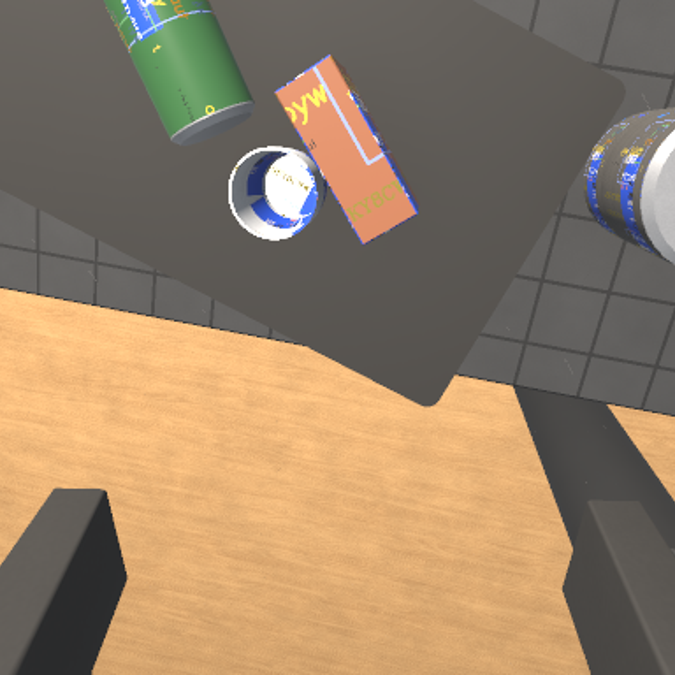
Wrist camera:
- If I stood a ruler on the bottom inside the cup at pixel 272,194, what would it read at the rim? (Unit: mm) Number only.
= 61
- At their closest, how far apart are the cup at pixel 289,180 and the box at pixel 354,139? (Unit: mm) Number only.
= 4
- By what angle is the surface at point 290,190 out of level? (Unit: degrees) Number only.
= 0
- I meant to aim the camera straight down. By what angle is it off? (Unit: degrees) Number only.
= 19
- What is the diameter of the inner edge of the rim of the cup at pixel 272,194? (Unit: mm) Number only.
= 45
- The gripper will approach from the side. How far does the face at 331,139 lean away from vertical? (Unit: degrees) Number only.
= 90
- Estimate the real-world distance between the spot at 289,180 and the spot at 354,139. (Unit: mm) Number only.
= 81
